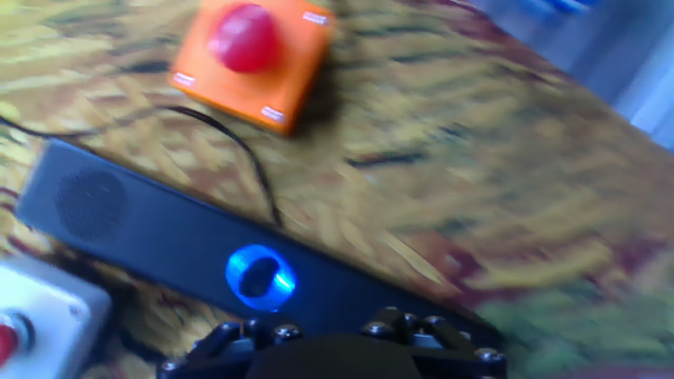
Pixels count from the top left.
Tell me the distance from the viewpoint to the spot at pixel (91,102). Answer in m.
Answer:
0.349 meters or so.
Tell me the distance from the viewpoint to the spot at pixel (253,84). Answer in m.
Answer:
0.289 meters or so.
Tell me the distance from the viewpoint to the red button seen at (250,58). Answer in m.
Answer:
0.266 meters or so.
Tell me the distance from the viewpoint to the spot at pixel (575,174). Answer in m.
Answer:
0.355 meters or so.
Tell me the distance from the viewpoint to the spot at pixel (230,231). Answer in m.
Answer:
0.298 meters or so.
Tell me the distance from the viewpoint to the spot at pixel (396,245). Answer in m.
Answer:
0.352 meters or so.
